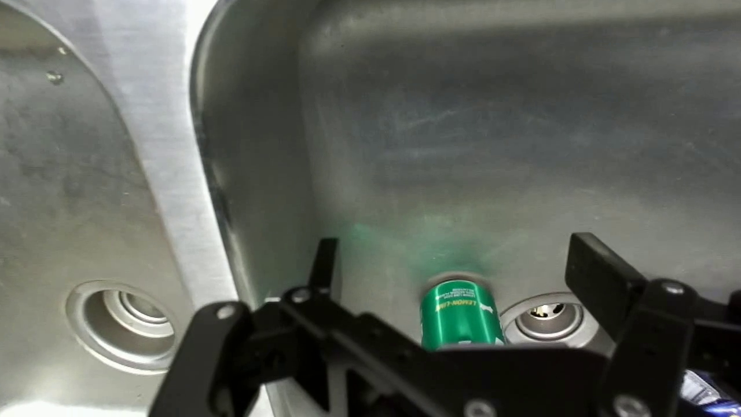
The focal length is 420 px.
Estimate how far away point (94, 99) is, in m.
0.269
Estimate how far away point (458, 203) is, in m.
0.280
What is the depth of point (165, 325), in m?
0.411
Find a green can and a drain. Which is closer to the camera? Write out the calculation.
Green can: pixel (459, 313), depth ≈ 29.1 cm
Drain: pixel (119, 322), depth ≈ 41.5 cm
Depths: 29.1 < 41.5
Closer: green can
